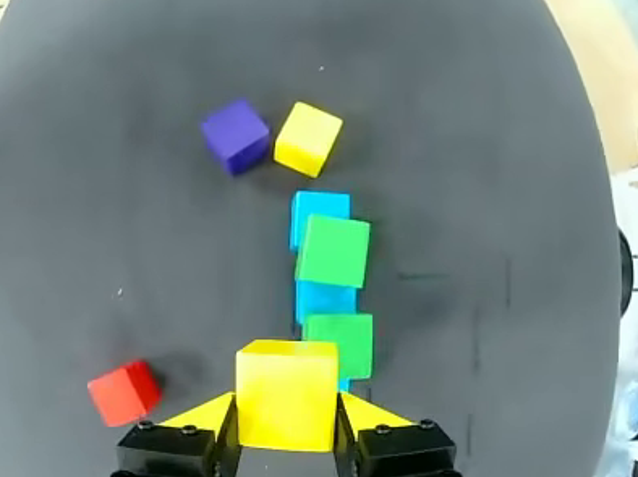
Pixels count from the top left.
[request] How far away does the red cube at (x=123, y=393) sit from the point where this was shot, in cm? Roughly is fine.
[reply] Approx. 17 centimeters
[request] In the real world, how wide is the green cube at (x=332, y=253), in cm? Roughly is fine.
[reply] Approx. 3 centimeters
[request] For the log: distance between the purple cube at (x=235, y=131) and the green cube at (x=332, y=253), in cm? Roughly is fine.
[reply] Approx. 9 centimeters
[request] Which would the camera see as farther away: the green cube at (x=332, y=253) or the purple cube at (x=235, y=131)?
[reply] The purple cube
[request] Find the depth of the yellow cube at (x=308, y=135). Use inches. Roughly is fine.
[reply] Approx. 7 inches
